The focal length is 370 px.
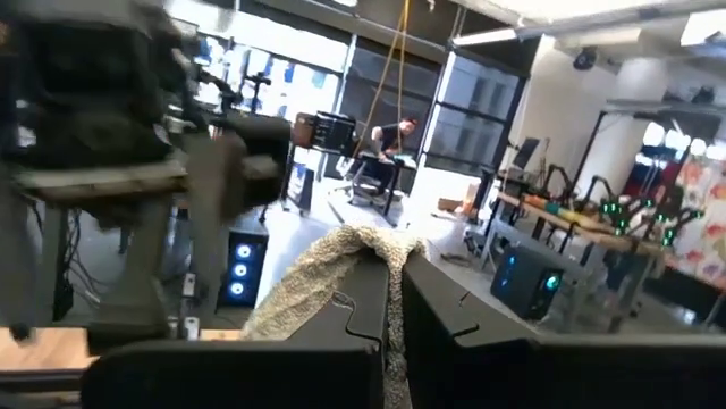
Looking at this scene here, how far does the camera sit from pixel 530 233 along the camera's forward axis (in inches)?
141.59

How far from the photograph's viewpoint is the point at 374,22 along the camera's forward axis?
4303 millimetres

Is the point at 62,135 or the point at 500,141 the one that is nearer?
the point at 62,135

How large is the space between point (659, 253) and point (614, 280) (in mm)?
386

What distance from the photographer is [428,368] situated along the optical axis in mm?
74

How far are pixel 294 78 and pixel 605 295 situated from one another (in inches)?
150.26

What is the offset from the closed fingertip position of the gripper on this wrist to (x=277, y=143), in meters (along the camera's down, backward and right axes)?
(-0.051, -0.100, -0.058)

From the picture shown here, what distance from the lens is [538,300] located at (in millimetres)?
2901

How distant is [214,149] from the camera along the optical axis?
174 millimetres

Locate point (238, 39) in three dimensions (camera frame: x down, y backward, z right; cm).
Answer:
(-180.3, -409.4, -135.9)

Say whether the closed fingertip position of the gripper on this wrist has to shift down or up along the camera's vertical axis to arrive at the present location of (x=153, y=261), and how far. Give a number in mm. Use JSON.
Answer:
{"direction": "down", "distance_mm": 60}

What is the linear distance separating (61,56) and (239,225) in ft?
6.58

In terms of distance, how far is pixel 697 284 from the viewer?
11.070 feet

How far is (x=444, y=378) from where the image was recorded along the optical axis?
0.07 m

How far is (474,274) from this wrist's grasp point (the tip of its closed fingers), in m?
3.71

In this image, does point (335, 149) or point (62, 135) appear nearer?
point (62, 135)

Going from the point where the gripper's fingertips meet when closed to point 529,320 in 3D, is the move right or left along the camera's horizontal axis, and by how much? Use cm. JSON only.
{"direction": "right", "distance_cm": 133.2}

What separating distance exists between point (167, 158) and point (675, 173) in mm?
4682

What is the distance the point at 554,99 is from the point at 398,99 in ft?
6.78

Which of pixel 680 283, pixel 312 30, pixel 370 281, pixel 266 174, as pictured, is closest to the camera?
pixel 370 281

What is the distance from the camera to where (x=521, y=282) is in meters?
3.01

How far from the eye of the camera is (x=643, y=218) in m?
3.01

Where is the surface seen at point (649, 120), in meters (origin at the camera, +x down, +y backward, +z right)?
(-0.822, -3.752, 2.973)

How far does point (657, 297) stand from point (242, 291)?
3938 mm

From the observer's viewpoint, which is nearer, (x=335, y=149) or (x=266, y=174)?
(x=266, y=174)

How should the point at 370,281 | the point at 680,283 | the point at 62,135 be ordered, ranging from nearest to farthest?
the point at 370,281, the point at 62,135, the point at 680,283

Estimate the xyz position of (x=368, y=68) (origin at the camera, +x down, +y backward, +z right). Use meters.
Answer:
(-1.604, -4.476, 0.091)
